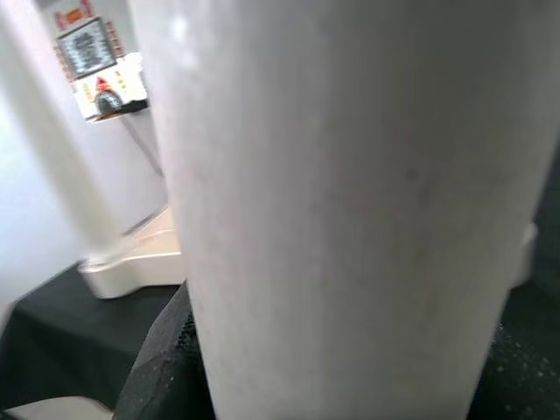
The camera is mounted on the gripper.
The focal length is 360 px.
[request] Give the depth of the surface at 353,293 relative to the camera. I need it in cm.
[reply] 5
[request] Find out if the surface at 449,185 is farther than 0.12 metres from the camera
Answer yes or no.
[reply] no
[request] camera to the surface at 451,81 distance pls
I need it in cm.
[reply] 5
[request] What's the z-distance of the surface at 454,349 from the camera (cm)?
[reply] 6
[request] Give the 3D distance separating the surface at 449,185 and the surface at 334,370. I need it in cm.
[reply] 4
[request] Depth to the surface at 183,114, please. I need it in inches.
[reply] 2
